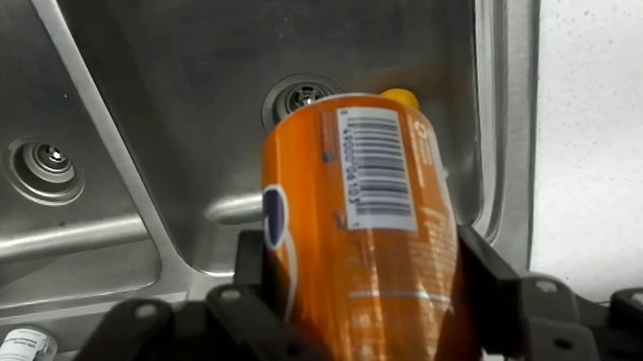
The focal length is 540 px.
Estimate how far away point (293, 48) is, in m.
0.626
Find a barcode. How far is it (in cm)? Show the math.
Pixel: (378, 195)
Edge pixels: (342, 173), (406, 166)
Apparent size = √((406 − 342)² + (173 − 166)²) = 64 px
Real size ≈ 1.8 cm
Distance from the camera = focal length × real size / apparent size = 540 × 1.8 / 64 = 15.2 cm
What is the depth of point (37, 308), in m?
0.752
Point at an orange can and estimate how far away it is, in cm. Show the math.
Pixel: (361, 241)
Edge pixels: (269, 260), (455, 223)
Apparent size = √((455 − 269)² + (260 − 223)²) = 190 px
Real size ≈ 5.2 cm
Distance from the camera = focal length × real size / apparent size = 540 × 5.2 / 190 = 14.8 cm
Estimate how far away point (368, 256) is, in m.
0.132
